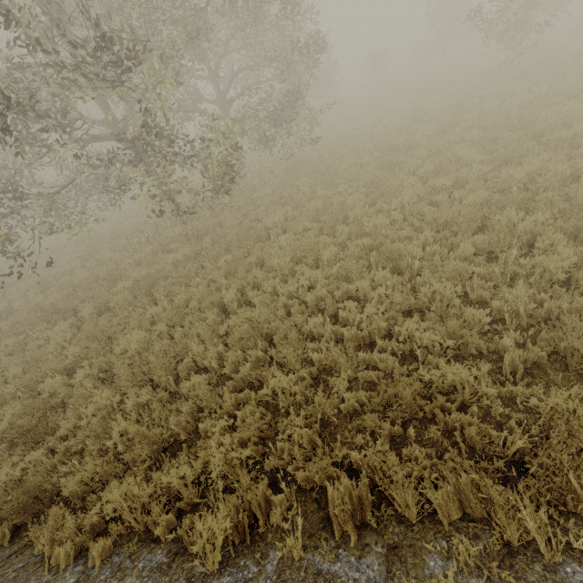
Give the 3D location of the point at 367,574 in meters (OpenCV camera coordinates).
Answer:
(0.68, 2.55, 2.62)

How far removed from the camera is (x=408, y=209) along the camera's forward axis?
7406 mm

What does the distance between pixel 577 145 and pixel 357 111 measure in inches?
617

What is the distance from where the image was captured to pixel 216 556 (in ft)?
10.0

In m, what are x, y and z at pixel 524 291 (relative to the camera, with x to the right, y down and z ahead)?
(3.44, 0.01, 4.31)

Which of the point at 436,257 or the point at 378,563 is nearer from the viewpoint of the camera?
the point at 378,563

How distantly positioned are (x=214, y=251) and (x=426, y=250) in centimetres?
604

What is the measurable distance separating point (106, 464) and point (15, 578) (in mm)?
1357

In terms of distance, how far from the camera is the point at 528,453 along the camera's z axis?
3.24 m

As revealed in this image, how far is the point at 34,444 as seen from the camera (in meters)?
5.81

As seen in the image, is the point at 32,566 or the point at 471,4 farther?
the point at 471,4

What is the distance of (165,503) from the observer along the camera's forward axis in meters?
4.08

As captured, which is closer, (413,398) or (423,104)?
(413,398)

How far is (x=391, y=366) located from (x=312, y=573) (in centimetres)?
265

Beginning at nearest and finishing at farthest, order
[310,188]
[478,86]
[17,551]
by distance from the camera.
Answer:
[17,551]
[310,188]
[478,86]

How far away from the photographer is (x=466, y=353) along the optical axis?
14.0 feet

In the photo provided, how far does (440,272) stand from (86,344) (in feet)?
26.9

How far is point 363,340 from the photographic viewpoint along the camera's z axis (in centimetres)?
509

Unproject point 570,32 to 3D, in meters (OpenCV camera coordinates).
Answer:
(16.84, -15.63, 17.58)

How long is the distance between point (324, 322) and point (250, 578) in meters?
3.55

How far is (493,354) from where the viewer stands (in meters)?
4.23

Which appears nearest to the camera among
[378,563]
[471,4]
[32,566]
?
[378,563]

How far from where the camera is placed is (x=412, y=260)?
616 centimetres
